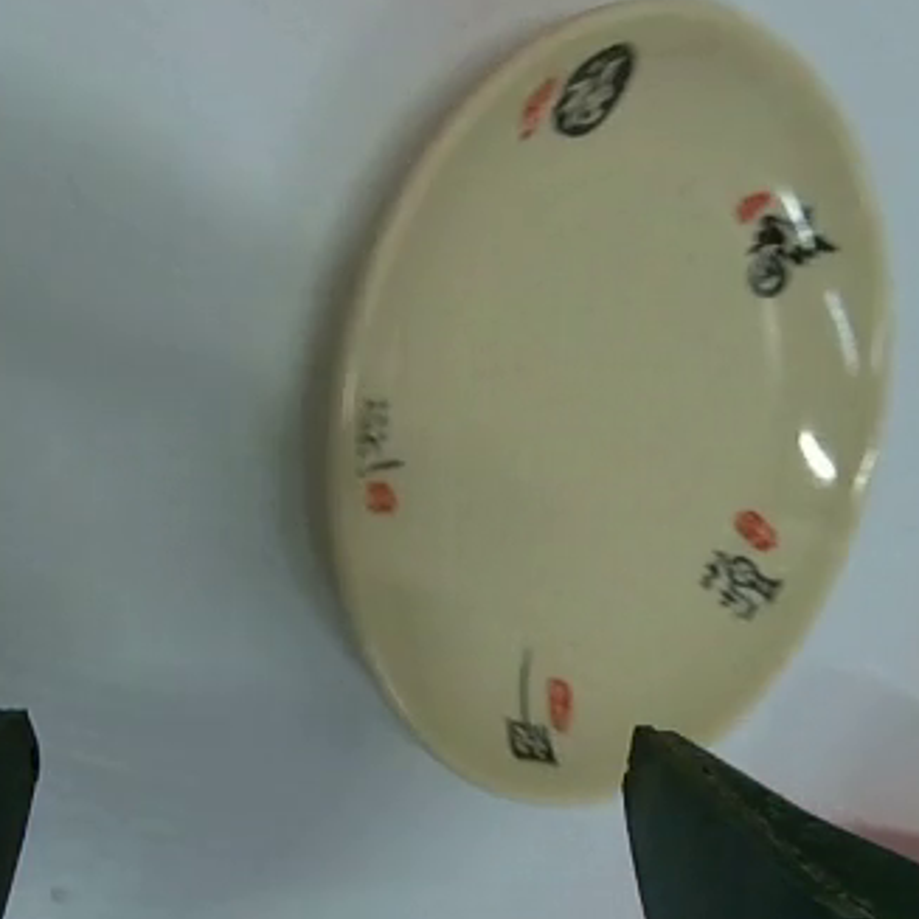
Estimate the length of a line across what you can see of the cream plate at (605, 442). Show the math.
Physical size ≈ 14.8 cm
Edges: (524, 795), (694, 4)
Size in pixels = √((694 - 524)² + (795 - 4)²) = 809 px
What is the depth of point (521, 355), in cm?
20.9
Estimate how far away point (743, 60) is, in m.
0.207
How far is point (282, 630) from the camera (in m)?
0.195
